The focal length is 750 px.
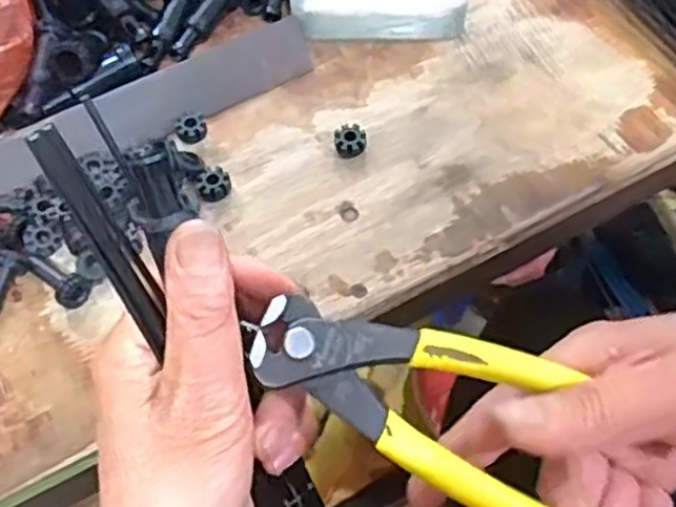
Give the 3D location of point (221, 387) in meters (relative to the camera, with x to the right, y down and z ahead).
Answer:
(-0.036, 0.041, 0.230)

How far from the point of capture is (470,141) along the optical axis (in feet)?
1.500

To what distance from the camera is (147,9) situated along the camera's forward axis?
506mm

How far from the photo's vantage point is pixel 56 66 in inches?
17.53

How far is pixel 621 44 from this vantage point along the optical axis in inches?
19.71

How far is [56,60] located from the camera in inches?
17.50

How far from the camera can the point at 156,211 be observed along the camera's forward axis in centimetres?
41.8

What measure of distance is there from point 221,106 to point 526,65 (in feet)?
0.658

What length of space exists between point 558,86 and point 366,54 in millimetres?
126

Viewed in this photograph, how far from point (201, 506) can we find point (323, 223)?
8.83 inches

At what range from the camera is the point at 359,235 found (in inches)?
16.63

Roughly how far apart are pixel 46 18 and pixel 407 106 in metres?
0.244

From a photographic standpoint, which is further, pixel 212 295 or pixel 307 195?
pixel 307 195

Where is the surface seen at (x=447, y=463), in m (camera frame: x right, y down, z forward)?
(0.035, 0.068, 0.247)

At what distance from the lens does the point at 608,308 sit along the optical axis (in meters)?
0.946

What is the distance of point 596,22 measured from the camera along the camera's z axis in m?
0.516

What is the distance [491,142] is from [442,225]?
7.1 cm

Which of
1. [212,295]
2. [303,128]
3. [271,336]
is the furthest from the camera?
[303,128]

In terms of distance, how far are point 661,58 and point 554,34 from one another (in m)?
0.070

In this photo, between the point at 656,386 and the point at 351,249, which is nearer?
the point at 656,386

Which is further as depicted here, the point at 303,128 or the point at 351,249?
the point at 303,128

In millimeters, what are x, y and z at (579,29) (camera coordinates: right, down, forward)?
(164, -153, 510)

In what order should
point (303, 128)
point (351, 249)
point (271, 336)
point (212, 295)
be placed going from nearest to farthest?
point (212, 295)
point (271, 336)
point (351, 249)
point (303, 128)
